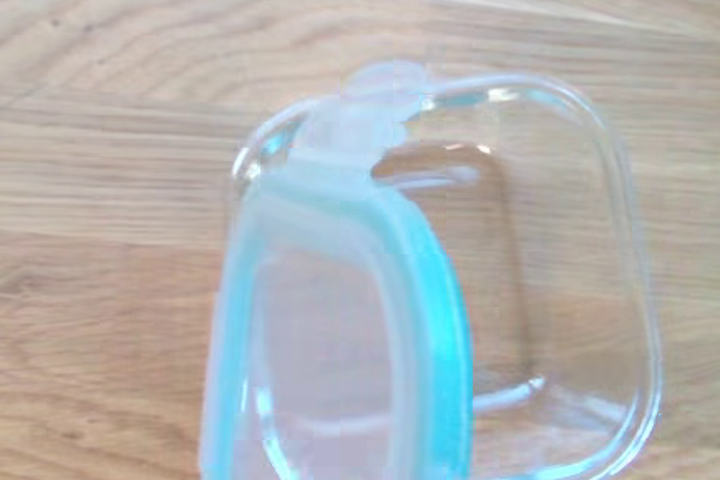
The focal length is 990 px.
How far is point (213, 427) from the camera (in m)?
0.339
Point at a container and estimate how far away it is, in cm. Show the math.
Pixel: (523, 354)
Edge pixels: (221, 291), (647, 291)
Size in the image = 647 − 221 = 426 px
Actual size ≈ 15.8 cm
Depth = focal length × actual size ÷ size in the image = 990 × 15.8 ÷ 426 = 36.7 cm
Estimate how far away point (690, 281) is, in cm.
37.2
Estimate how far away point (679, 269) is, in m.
0.372
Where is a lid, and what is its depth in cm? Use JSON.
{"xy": [297, 454], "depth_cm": 33.9}
